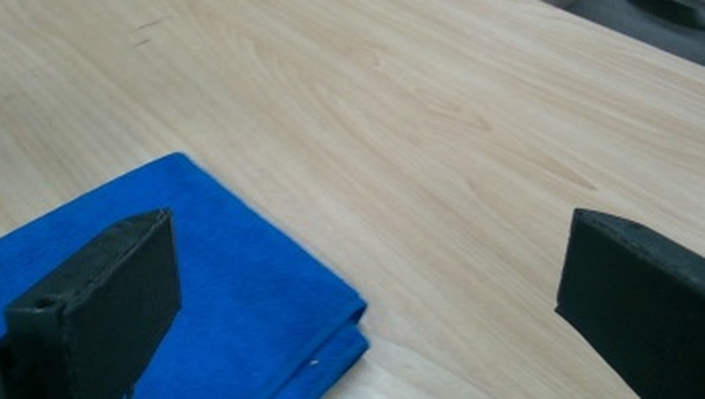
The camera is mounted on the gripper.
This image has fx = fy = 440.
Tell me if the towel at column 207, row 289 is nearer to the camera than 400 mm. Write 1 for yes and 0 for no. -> 1
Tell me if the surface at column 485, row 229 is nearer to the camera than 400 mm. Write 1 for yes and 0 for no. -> 1
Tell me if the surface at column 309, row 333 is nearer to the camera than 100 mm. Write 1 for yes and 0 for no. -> 0
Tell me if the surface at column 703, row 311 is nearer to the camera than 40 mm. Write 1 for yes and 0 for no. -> 0
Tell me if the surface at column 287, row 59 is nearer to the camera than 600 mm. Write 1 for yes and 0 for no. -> 1
